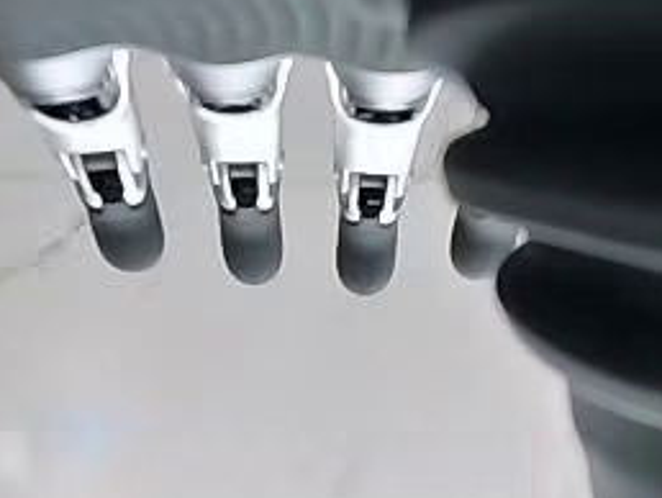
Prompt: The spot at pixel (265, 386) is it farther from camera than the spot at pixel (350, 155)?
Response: yes

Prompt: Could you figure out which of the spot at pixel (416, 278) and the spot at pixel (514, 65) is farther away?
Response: the spot at pixel (416, 278)

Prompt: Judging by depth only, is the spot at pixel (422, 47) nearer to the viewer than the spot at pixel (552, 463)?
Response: yes

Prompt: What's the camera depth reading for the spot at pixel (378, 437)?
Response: 36 inches

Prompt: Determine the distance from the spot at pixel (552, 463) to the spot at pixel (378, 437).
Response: 10 inches

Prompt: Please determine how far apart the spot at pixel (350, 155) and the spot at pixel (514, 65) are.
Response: 4 inches

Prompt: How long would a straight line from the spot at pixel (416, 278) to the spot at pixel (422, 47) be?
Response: 35 inches

